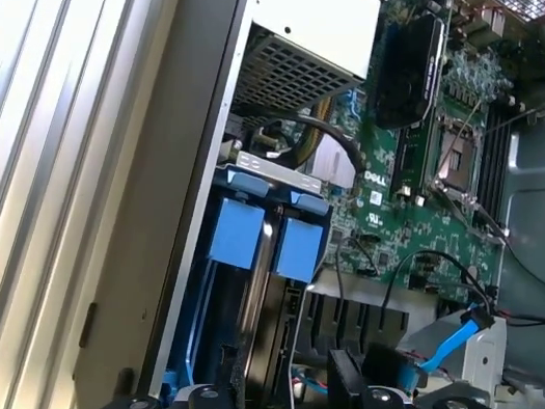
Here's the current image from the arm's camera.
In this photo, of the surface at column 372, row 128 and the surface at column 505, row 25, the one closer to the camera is the surface at column 372, row 128.
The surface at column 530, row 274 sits 43.9 centimeters from the camera.
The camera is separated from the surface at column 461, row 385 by 25.6 centimeters.
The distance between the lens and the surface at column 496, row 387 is 34.0 centimeters.
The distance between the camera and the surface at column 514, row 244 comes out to 46.5 centimeters.
